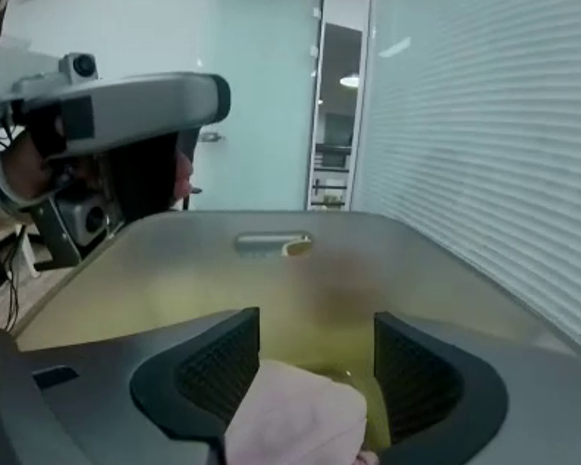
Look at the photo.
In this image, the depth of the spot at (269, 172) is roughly 1791 millimeters.
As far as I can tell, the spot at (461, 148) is 387 millimeters from the camera.
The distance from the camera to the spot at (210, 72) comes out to 1377 millimeters.
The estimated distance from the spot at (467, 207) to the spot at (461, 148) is 134 millimeters.
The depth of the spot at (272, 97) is 1531 millimeters.
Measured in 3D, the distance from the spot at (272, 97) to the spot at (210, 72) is 515 millimeters.
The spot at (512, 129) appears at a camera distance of 258 millimeters.
